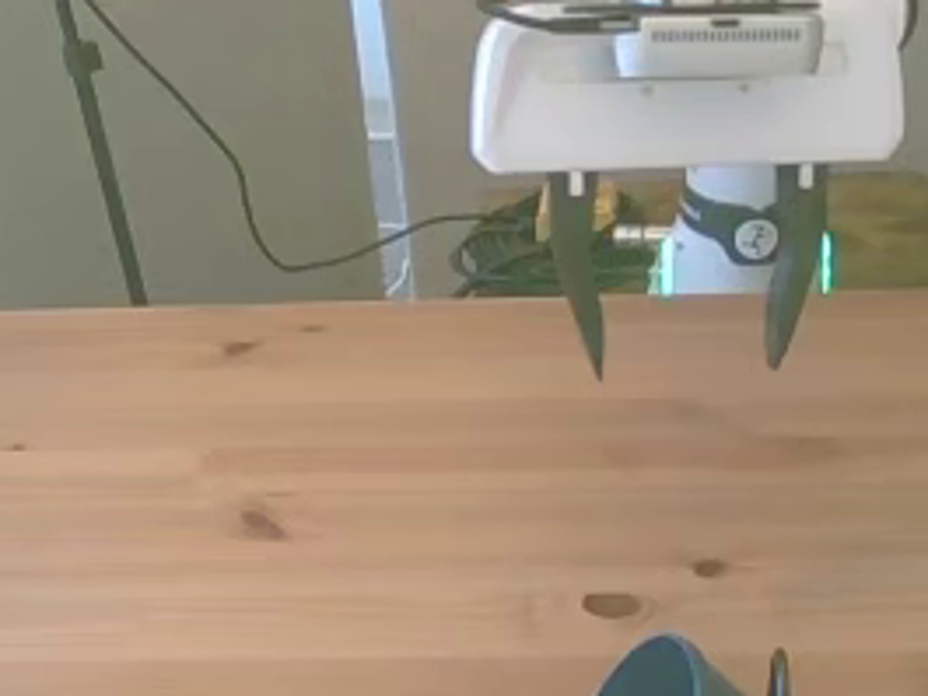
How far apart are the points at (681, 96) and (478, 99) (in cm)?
9.1
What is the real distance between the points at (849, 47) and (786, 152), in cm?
5.4
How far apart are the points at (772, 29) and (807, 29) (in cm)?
1.6
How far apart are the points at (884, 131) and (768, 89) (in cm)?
5.8
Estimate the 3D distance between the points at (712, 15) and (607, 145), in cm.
7.2
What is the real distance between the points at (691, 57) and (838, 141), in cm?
7.8
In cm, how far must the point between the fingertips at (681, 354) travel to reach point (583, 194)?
9.4
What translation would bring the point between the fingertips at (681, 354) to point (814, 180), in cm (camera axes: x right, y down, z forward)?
5.9, -8.1, -2.6
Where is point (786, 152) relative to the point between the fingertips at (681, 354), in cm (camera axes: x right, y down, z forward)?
4.4, -9.2, -3.7
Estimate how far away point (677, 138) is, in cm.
62.3
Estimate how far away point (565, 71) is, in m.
0.613
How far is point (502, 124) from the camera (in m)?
0.612
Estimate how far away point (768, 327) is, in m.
0.660
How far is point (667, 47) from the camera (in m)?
0.615
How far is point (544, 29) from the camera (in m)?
0.603
